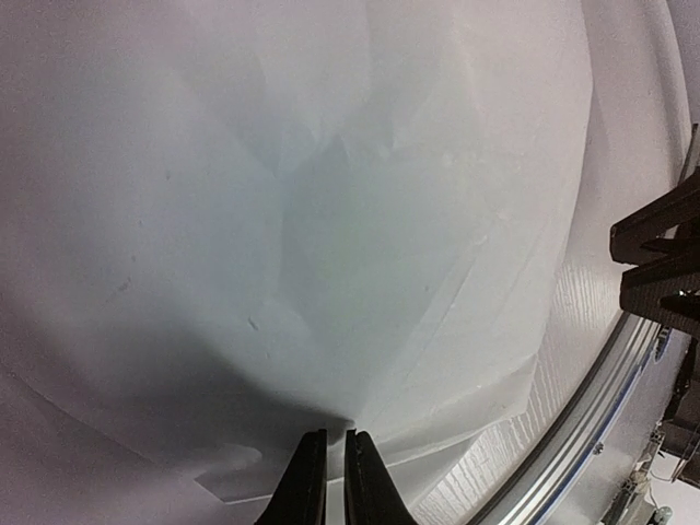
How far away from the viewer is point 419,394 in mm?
121

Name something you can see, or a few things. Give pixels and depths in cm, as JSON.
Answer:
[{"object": "paper", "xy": [328, 197], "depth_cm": 9.3}]

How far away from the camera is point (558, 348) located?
0.570ft

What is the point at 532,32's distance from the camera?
12.4cm

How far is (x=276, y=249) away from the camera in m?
0.089

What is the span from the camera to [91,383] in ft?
0.233

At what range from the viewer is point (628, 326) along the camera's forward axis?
0.736 feet

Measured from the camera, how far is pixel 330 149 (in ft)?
0.298

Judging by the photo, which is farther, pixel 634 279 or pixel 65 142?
pixel 634 279

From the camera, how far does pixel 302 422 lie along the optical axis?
10.1 cm

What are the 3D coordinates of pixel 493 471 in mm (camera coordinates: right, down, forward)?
(84, 118, 168)

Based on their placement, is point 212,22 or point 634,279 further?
point 634,279

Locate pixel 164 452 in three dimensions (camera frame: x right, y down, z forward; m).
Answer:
(-0.047, 0.052, 0.082)

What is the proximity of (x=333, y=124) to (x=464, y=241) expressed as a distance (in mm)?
59

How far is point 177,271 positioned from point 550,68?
0.547 feet

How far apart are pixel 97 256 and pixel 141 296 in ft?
0.044

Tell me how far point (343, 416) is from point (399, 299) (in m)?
0.040

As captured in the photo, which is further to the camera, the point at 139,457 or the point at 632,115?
the point at 632,115
